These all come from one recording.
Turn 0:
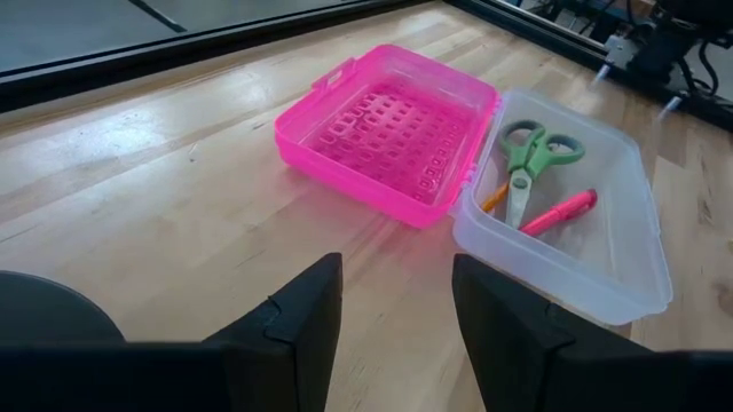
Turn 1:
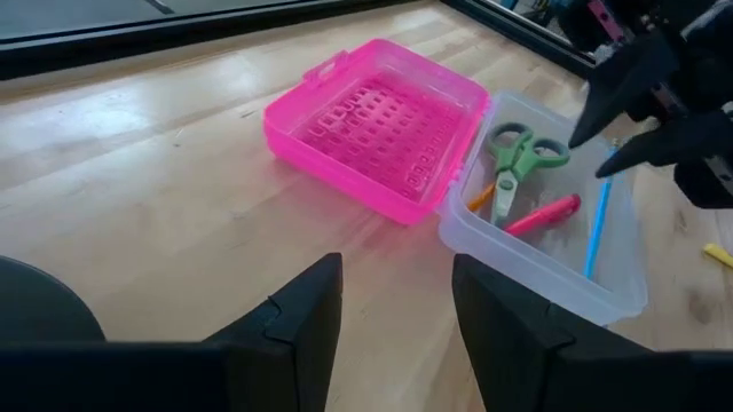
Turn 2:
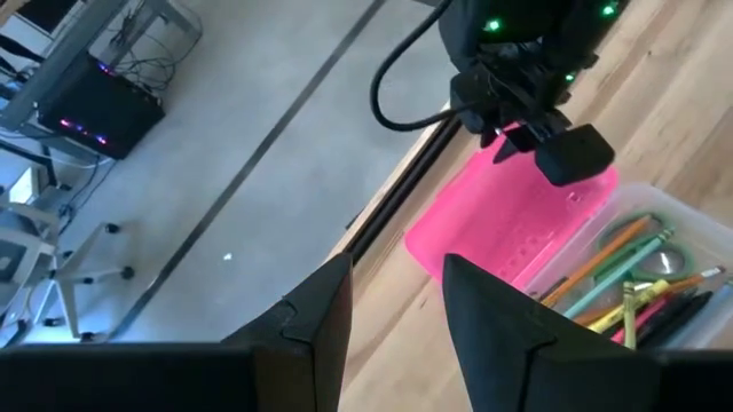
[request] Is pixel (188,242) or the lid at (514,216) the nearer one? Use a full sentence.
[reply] Between pixel (188,242) and the lid at (514,216), the one closer to the camera is the lid at (514,216).
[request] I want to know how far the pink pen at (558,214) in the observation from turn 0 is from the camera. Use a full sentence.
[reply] The photo places the pink pen at (558,214) in the observation from turn 0 at a depth of 28.0 cm.
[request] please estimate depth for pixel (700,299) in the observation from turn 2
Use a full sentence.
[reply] The camera is separated from pixel (700,299) in the observation from turn 2 by 33.9 cm.
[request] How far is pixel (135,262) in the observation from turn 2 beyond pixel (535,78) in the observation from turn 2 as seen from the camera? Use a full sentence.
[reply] From the viewpoint, pixel (135,262) in the observation from turn 2 is farther than pixel (535,78) in the observation from turn 2 by approximately 181.8 cm.
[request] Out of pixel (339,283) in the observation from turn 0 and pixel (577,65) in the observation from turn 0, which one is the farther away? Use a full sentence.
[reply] Of pixel (339,283) in the observation from turn 0 and pixel (577,65) in the observation from turn 0, the more remote from the camera is pixel (577,65) in the observation from turn 0.
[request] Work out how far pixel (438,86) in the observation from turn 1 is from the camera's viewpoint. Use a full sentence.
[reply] Pixel (438,86) in the observation from turn 1 appears at a camera distance of 37.7 cm.
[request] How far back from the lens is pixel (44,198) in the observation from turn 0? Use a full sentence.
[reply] Measured from the camera, pixel (44,198) in the observation from turn 0 is 20.9 cm away.
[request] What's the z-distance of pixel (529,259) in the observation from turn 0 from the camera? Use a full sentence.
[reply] Pixel (529,259) in the observation from turn 0 lies at roughly 22.2 cm from the camera.
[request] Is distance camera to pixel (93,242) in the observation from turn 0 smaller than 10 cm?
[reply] No.
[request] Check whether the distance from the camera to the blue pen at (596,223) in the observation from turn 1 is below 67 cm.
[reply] Yes.
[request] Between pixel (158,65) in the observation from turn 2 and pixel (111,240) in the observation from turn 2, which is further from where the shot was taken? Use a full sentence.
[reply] Comparing pixel (111,240) in the observation from turn 2 with pixel (158,65) in the observation from turn 2, the object at greater depth is pixel (158,65) in the observation from turn 2.
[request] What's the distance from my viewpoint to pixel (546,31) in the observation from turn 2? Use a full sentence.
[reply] In camera coordinates, pixel (546,31) in the observation from turn 2 has a depth of 26.3 cm.
